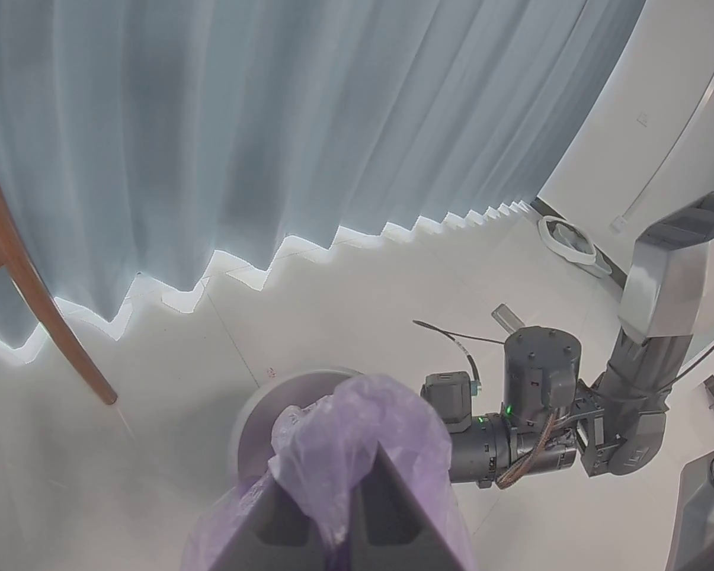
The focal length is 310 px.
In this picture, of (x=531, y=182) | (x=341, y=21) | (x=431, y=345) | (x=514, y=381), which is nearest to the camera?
(x=514, y=381)

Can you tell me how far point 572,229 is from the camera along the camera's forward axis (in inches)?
70.24

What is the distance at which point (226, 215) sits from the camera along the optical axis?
62.8 cm

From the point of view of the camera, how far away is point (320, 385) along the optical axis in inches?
15.34

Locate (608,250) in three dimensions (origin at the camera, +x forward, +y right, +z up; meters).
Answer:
(1.738, 1.694, 0.211)

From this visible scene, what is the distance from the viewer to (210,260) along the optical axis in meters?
0.663

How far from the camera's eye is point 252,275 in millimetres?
751

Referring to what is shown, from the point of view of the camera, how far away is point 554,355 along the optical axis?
19.3 centimetres

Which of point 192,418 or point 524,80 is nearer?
point 192,418

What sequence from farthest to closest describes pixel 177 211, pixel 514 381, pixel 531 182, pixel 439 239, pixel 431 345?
pixel 531 182 → pixel 439 239 → pixel 431 345 → pixel 177 211 → pixel 514 381

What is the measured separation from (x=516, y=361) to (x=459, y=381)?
0.044 metres

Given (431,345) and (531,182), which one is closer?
(431,345)

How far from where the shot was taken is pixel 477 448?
8.37 inches

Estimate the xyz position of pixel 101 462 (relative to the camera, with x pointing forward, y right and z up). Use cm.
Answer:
(35.5, -40.3, -29.7)

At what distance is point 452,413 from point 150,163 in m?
0.524

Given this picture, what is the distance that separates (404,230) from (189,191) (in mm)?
858

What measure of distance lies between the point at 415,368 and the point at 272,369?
0.344 m

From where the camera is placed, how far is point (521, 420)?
206mm

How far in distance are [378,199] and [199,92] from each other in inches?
24.10

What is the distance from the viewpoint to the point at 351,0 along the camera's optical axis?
1.197ft

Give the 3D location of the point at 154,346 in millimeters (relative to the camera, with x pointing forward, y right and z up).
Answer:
(528, -399, -128)

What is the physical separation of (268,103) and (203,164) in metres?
0.160
